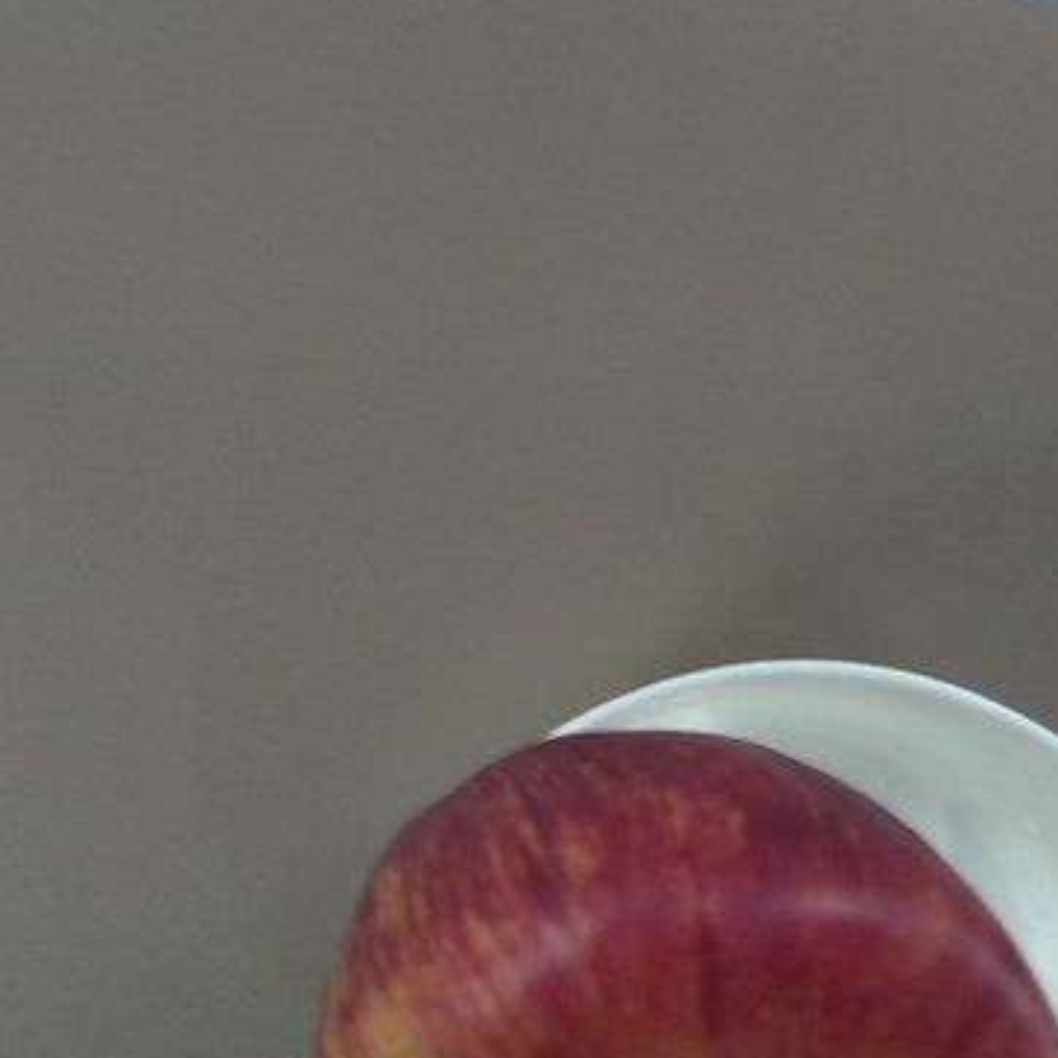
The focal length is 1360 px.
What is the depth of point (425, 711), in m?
0.220
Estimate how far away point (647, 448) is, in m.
0.222
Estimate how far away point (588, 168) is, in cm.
22.6
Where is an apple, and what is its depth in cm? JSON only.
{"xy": [816, 968], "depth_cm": 16.6}
